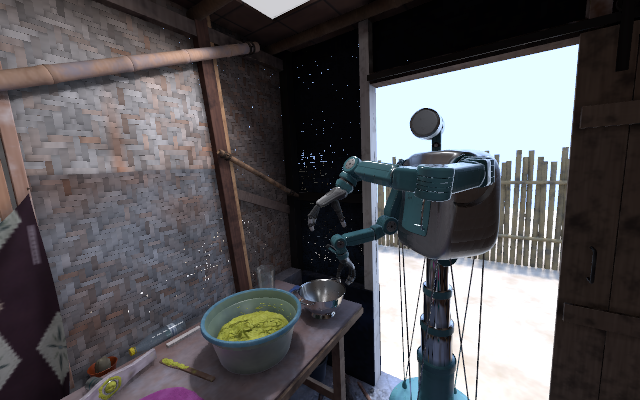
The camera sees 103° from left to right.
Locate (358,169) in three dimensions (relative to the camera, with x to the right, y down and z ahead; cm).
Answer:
(12.5, -9.9, 83.9)

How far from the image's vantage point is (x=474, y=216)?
94.8 cm

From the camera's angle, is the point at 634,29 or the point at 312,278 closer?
the point at 634,29

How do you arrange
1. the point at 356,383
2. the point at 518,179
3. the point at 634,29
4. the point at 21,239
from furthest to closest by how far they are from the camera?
the point at 518,179 > the point at 356,383 > the point at 634,29 > the point at 21,239

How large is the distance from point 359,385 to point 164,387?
1311 millimetres

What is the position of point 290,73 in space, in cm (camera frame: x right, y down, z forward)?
(-20.8, -89.0, 181.2)

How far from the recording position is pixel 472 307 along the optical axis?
2623 millimetres

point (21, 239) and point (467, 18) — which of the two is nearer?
point (21, 239)

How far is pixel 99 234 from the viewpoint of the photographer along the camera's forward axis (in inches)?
40.62

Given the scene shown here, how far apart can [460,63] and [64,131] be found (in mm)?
1664

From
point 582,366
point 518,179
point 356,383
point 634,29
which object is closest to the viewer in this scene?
point 634,29

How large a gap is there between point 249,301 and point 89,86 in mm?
1088

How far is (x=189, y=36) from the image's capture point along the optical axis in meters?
1.275

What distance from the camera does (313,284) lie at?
1.398 m

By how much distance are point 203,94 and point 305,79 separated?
729 mm

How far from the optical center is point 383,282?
3.255m

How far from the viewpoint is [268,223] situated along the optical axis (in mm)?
1797

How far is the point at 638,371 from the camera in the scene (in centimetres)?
100.3

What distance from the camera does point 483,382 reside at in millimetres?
1745

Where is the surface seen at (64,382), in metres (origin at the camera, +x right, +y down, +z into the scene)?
(-0.908, 0.649, 0.915)

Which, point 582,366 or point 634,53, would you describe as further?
point 582,366

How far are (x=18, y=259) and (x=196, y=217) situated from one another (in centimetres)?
63.1

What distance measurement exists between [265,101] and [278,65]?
0.267 m
